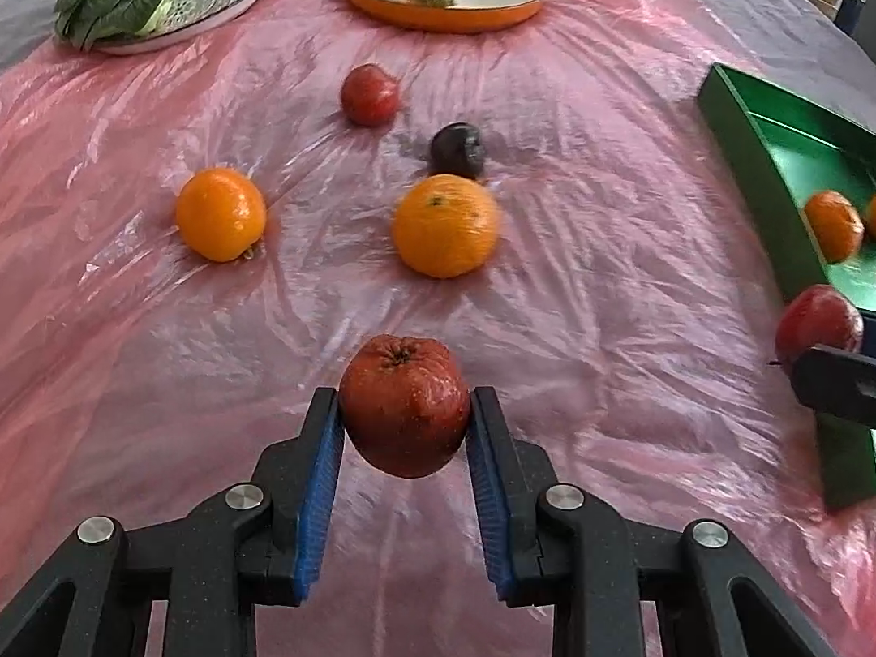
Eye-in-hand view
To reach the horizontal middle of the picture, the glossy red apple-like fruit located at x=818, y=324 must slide left.
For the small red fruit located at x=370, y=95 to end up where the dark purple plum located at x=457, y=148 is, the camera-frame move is 4.4 cm right, 3.3 cm down and 1.5 cm back.
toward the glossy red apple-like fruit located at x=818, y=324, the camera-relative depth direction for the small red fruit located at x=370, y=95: closer
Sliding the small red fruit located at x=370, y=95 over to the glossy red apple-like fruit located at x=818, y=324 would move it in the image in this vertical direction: down.
